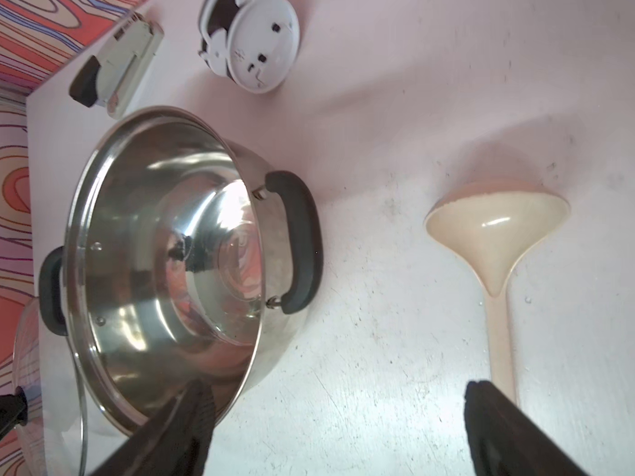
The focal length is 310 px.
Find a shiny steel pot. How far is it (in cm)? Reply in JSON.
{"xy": [187, 262], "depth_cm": 40.1}
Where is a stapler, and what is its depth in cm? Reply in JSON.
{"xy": [106, 82], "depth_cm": 44.1}
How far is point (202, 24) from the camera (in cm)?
24.5
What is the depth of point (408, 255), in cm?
28.2
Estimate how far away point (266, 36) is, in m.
0.300
